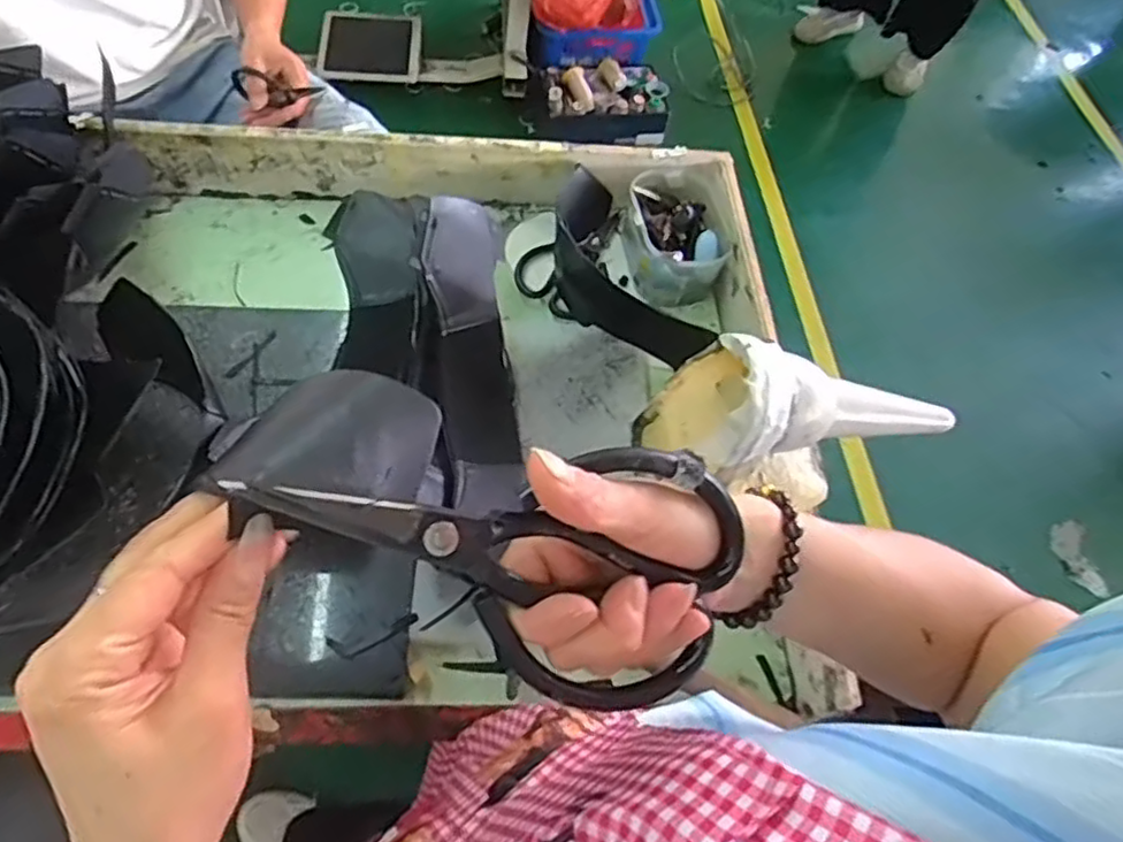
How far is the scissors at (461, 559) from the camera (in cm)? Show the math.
Opposite edges: (231, 532), (726, 493)
True size parallel to the image plane ≈ 18.4 cm
Size in the image = sqrt((726 - 231)^2 + (532 - 493)^2) = 497 px
Focal length ≈ 750 px
Distance from the camera = focal length * true size / size in the image = 750 * 18.4 / 497 = 27.8 cm
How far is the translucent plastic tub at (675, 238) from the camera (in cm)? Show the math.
Opposite edges: (673, 173), (673, 308)
True size parallel to the image plane ≈ 14.4 cm
Size in the image = 308 - 173 = 135 px
Distance from the camera = focal length * true size / size in the image = 750 * 14.4 / 135 = 80.0 cm
